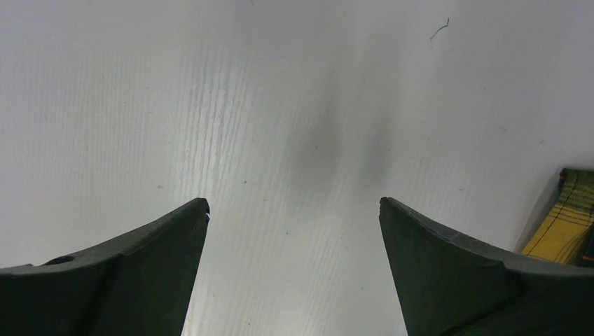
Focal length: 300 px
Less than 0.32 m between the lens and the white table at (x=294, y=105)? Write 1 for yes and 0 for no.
1
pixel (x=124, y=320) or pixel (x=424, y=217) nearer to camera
pixel (x=124, y=320)
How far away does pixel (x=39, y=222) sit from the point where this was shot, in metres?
0.256 m
